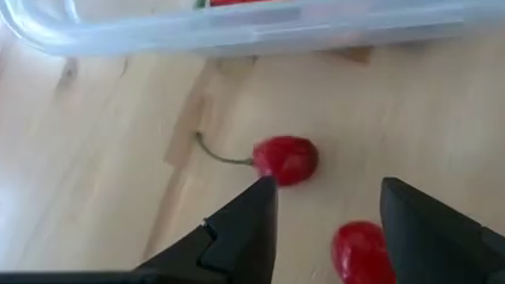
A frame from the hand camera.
**In an image editor, if I drag the gripper horizontally until it overlaps the tupperware located at <82, 6>, which direction, right or left, do I drag?**
left

**In the camera view, which side of the tupperware located at <82, 6>, right or left, faces toward the gripper?**
right

